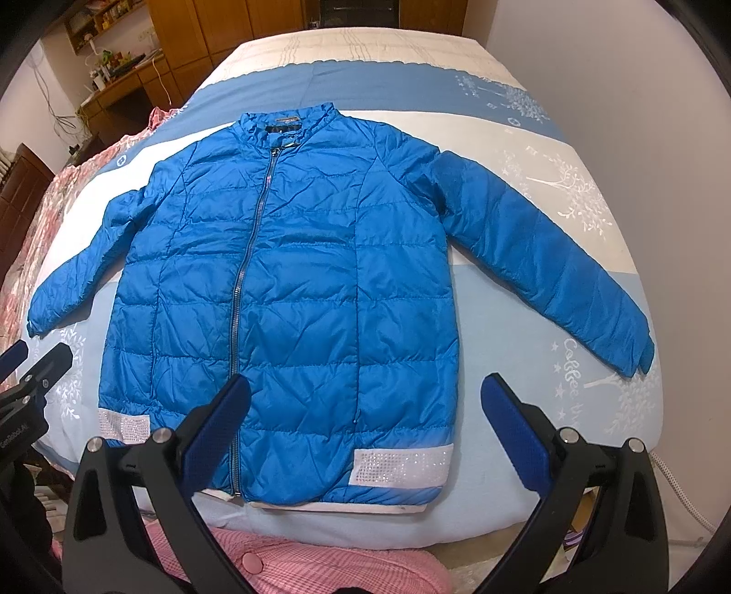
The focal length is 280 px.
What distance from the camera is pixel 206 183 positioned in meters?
0.354

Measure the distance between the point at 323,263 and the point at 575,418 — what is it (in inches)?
14.06

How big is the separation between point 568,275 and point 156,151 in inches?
30.93

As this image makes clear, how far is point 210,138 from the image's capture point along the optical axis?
0.384 metres

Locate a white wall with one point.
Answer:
(640, 92)

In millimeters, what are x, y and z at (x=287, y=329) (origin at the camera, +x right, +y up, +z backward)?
(-77, -28, -266)

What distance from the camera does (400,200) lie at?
333mm

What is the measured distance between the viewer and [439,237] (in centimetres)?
31.1

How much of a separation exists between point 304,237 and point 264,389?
0.168 meters

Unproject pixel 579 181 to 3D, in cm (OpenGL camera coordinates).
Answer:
(42.8, 24.0, -40.3)

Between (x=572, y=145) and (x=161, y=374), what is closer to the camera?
(x=161, y=374)

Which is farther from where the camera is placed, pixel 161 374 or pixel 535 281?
pixel 535 281

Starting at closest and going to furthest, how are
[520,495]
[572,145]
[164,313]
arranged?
[520,495], [164,313], [572,145]

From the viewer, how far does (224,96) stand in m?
0.477

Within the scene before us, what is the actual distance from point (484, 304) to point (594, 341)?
0.178 metres

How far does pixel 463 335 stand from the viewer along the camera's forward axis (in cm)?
28.9

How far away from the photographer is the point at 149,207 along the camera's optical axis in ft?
1.041

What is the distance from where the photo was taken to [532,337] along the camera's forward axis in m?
0.289
